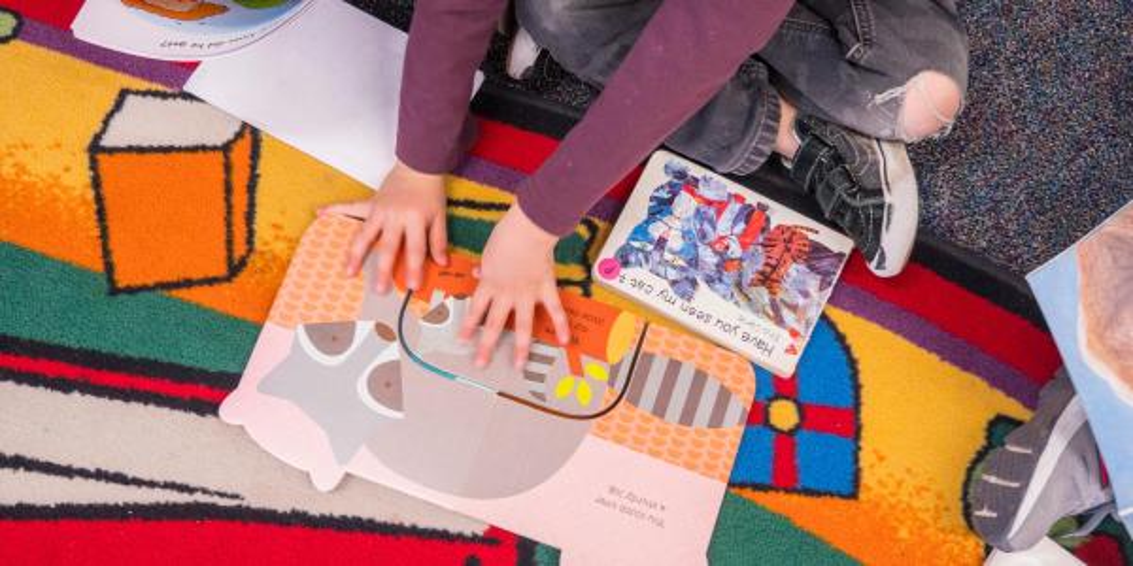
Tell me how long the book at top of rug at (x=724, y=261) is, end to end. Answer in mm. Roughly is fine. Just the number.

187

Looking at this photo, what's the depth of the gray sneaker at (x=1039, y=474)? Answer in mm. Roughly is fine. Just the number.

1053

i need the depth for the book at top of rug at (x=724, y=261)
Answer in mm. Roughly is fine. Just the number.

1148

